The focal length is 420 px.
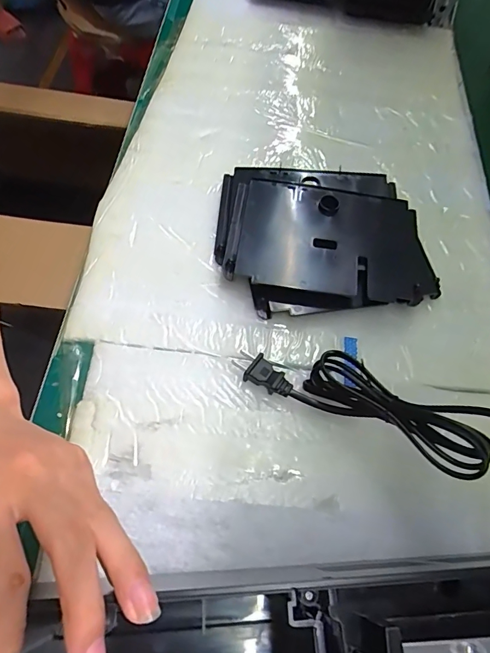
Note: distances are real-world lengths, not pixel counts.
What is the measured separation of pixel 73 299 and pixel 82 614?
0.948 ft

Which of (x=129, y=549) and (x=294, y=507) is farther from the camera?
(x=294, y=507)

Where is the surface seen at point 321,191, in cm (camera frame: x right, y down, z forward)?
(7.7, -13.7, 42.6)

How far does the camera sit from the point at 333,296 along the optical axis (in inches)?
14.89

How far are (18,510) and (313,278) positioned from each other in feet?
0.937

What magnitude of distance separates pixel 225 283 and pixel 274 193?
0.108 m

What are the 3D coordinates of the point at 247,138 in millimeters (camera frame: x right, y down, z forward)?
(3, -228, 507)

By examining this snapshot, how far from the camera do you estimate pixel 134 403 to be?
0.348 metres

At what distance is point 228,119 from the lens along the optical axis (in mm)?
519

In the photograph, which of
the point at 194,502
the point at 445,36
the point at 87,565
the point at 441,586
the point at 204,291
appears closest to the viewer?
the point at 87,565

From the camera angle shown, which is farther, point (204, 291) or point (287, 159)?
point (287, 159)

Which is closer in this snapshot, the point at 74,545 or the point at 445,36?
the point at 74,545

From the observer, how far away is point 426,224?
0.451 meters

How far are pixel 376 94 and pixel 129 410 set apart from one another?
1.586 ft

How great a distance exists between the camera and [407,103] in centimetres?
52.5

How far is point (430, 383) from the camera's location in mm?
372

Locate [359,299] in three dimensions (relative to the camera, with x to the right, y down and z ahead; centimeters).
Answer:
(10.4, -2.4, 37.9)

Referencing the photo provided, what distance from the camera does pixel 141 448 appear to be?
1.097 ft

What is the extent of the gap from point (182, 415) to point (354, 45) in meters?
0.578

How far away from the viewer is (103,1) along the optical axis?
1.022 meters

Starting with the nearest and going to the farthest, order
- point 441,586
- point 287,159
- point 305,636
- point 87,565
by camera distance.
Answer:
1. point 87,565
2. point 441,586
3. point 305,636
4. point 287,159

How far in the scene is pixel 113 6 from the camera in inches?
40.13

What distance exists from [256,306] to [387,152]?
0.263 metres
